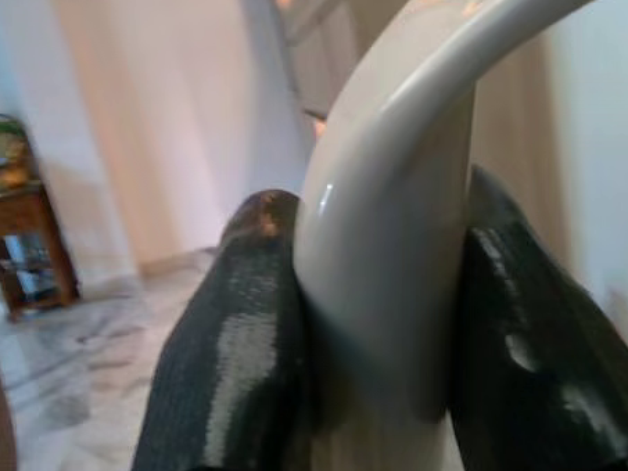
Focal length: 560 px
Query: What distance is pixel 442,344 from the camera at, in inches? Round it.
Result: 3
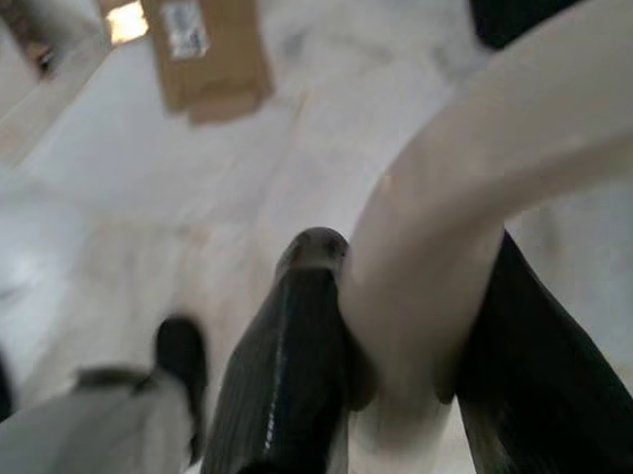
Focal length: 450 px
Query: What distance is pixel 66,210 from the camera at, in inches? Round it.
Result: 24
